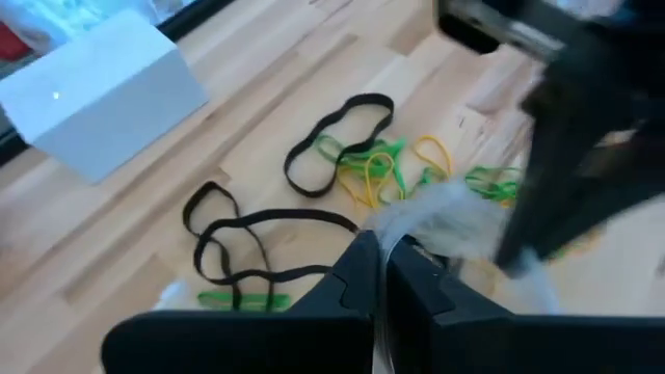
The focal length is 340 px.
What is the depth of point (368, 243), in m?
0.093
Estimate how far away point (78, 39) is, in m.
0.348
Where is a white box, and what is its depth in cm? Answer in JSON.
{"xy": [105, 94], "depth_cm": 31.1}
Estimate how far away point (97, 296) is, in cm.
30.1
